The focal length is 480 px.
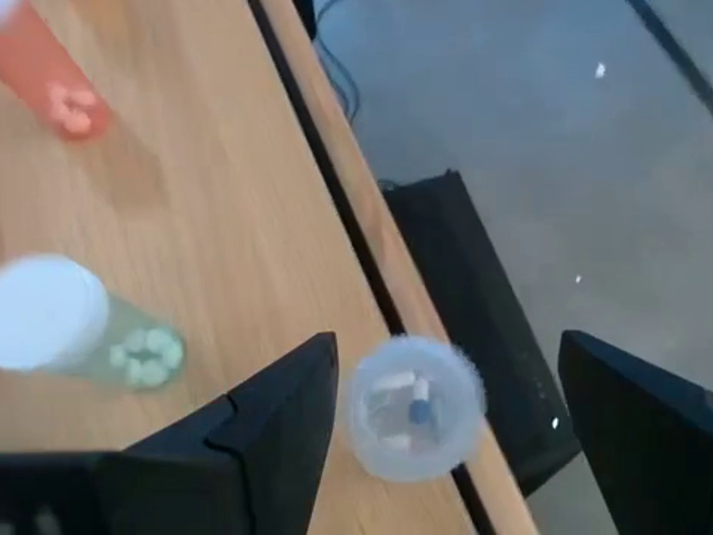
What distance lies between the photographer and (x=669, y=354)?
1.145 metres

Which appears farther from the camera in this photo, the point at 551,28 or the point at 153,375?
the point at 551,28

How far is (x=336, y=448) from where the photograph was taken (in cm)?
15.9

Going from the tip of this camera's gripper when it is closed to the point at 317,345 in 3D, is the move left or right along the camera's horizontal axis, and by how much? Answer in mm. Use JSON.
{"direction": "left", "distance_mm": 30}

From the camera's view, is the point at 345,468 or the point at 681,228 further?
the point at 681,228

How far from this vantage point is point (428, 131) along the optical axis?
1.377 metres

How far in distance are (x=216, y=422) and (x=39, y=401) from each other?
0.435ft

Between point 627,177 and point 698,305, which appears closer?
point 698,305

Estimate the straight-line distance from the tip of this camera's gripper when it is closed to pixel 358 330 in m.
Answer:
0.069

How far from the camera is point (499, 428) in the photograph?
0.653 metres

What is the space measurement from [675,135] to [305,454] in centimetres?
166.6

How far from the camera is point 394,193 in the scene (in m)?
0.772

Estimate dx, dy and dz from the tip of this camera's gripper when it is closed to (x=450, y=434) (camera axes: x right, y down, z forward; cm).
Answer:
(-0.1, 2.0, 0.1)

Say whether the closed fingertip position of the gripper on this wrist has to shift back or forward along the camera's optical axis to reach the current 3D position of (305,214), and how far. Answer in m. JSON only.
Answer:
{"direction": "forward", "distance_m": 0.081}

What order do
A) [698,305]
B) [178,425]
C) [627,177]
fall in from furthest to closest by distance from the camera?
1. [627,177]
2. [698,305]
3. [178,425]

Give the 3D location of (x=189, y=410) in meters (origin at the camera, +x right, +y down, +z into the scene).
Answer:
(-0.054, 0.047, 0.165)

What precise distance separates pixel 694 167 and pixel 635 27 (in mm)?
540

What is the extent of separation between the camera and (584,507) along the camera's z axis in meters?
0.959

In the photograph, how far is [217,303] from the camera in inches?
6.97

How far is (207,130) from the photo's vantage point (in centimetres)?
20.2

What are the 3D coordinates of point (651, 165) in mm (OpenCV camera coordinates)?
(868, -300, 1326)

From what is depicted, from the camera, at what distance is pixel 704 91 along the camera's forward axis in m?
1.415

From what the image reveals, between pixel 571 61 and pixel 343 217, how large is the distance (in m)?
1.571

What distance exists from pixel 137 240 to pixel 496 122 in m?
1.360

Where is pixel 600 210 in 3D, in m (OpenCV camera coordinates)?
(0.685, -0.161, 1.281)

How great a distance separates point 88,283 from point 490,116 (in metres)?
1.428

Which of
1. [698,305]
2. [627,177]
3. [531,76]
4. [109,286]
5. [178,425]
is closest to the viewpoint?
[178,425]
